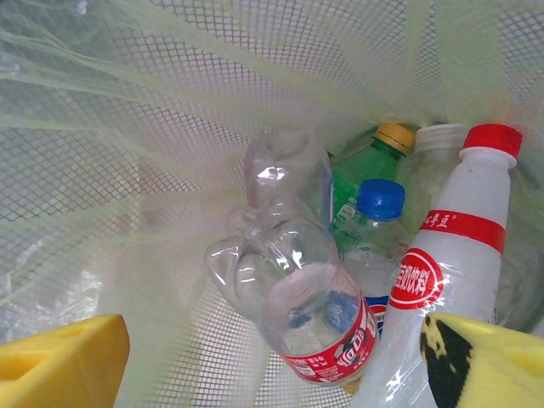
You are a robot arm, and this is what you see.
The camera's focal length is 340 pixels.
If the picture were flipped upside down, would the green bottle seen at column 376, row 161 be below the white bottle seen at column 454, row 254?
yes
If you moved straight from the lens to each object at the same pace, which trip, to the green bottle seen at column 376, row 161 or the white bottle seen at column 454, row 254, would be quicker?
the white bottle
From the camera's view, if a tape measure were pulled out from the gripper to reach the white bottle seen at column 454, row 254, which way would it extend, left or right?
right
